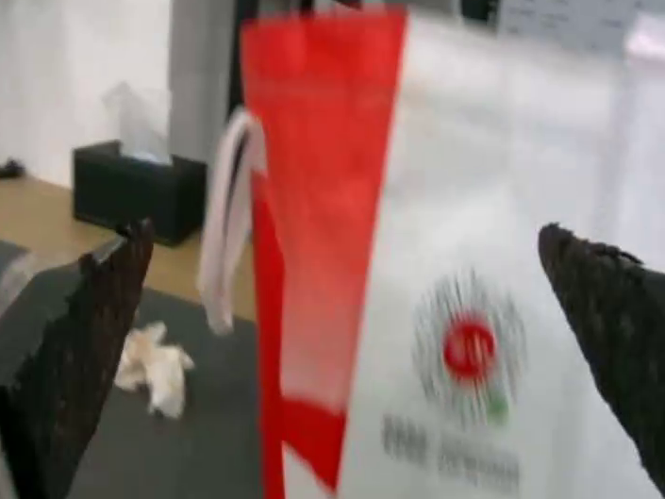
Determine the distance from pixel [281, 400] to the red logo located at [470, 349]. Roughly is fine. Use a full sentence.
The segment joining pixel [281, 400] and the red logo located at [470, 349] has a length of 98 millimetres.

What's the distance to the red logo located at [470, 349] from the camera position? Roughly is fine. Use a full sentence.
The distance between the lens and the red logo located at [470, 349] is 194 millimetres.

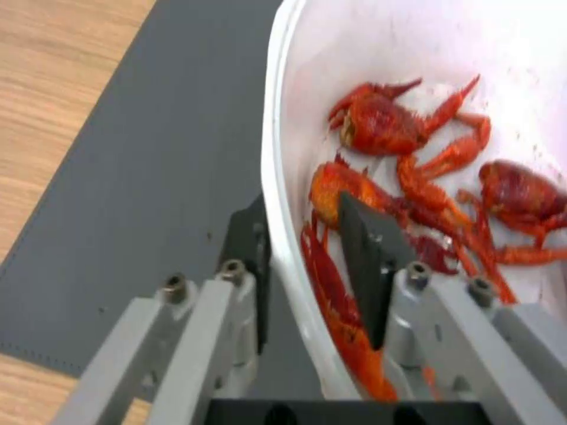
Determine the distance from pixel [83, 154] to the shells located at [384, 124]. Roughly is fine. Use a full sentence.
The segment joining pixel [83, 154] and the shells located at [384, 124] has a length of 204 millimetres.

What's the distance to the shells located at [384, 124] from the camera position? Roughly is fine. Use a full sentence.
The distance between the lens and the shells located at [384, 124] is 179 millimetres.

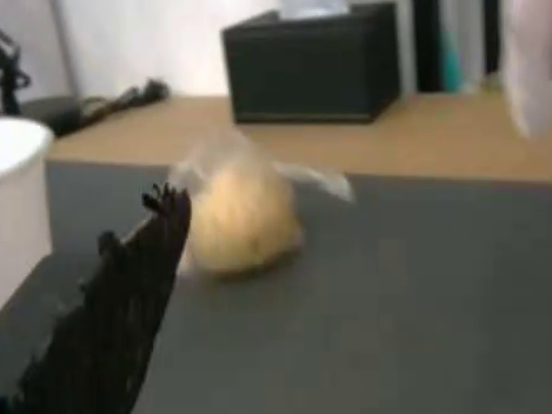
Determine the distance from pixel [343, 49] to the black tissue box located at [316, 60]. Roughly is fine. Use a full sentence.
The segment joining pixel [343, 49] and the black tissue box located at [316, 60] has a length of 39 millimetres.

What's the distance to pixel [343, 49] from the camera position? Roughly is fine. Use a full sentence.
The distance between the lens and pixel [343, 49] is 688 millimetres.

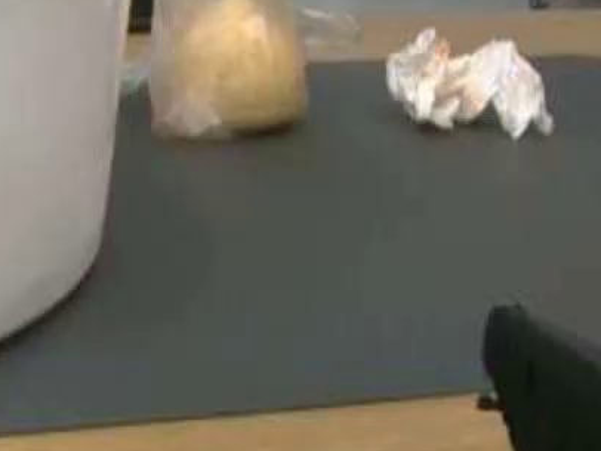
Determine the distance from pixel [252, 346] to the crumpled tissue located at [469, 82]. Roughly is fine. Use a full sentence.
The segment joining pixel [252, 346] and the crumpled tissue located at [469, 82] has a length of 268 millimetres.

What's the distance to the crumpled tissue located at [469, 82] from the camera position? Roughly is fine. Use a full sentence.
The distance between the lens and the crumpled tissue located at [469, 82] is 460 millimetres.

